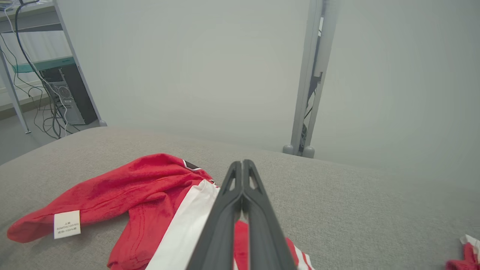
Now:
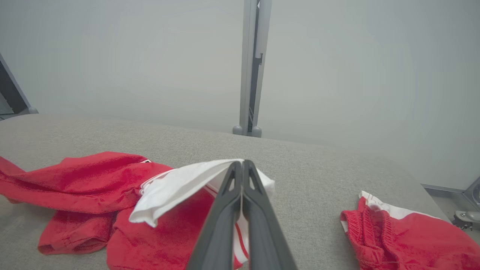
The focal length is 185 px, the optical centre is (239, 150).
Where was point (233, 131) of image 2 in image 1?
[284, 150]
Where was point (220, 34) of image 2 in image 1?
[278, 54]
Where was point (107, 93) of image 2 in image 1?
[167, 110]
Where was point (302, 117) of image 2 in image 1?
[364, 138]
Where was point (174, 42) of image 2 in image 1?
[233, 63]
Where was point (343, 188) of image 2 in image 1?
[439, 230]
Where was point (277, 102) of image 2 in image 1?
[335, 121]
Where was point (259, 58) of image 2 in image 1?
[318, 77]
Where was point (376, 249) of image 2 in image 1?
out of view
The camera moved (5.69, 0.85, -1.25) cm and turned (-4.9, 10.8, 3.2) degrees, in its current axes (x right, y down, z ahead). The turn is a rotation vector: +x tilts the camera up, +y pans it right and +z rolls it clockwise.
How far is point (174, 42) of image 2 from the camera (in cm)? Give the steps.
Match in image 1: (233, 63)
Lens distortion: small
Without the rotation = (233, 63) rotated by (4.9, -10.8, -3.2) degrees = (191, 42)
Parallax in x = 191 - 174 = 17 px
Pixels from centre = 191 - 239 = -48 px
Depth = (focal length · move right - pixels from centre · move ahead) / parallax = (185 · 5.69 - (-48) · (-1.25)) / 17 = (1052.65 - 60) / 17 = 992.65 / 17 = 58.4 cm
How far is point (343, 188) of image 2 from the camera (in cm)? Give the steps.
Match in image 1: (439, 230)
Lens distortion: too large to triangulate
Depth ≈ 31.1 cm
